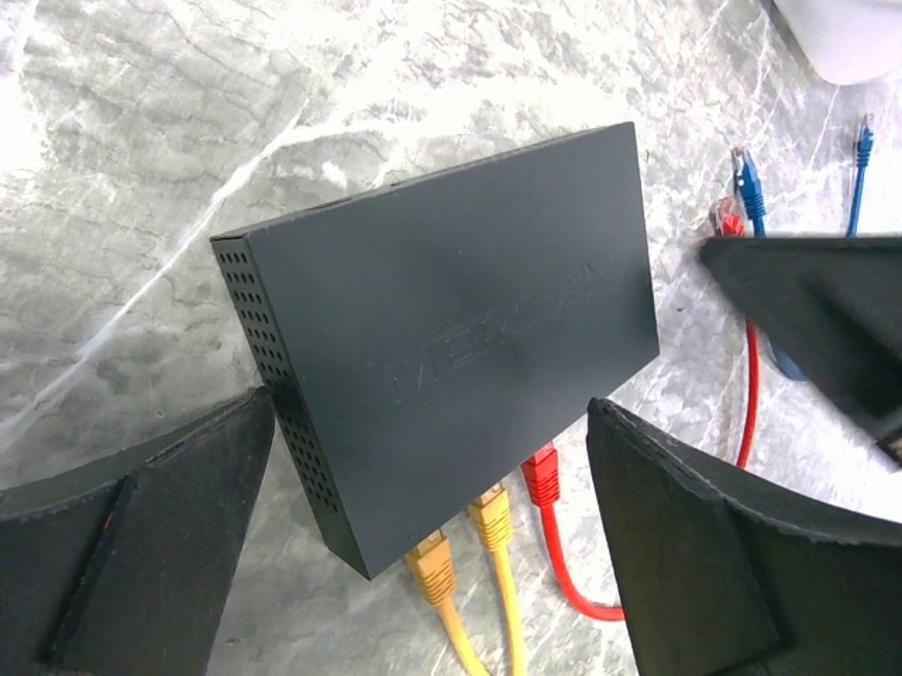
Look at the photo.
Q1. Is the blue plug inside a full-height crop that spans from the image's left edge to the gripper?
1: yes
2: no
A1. 2: no

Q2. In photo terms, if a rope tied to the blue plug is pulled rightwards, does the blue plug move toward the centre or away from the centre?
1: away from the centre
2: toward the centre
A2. 1: away from the centre

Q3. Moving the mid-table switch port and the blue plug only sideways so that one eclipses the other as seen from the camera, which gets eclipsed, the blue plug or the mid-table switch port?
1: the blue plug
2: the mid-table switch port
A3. 1: the blue plug

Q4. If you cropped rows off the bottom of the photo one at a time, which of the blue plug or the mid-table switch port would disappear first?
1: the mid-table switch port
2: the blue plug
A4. 1: the mid-table switch port

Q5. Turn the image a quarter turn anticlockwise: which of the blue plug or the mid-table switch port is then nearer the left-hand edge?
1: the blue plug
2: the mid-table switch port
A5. 1: the blue plug

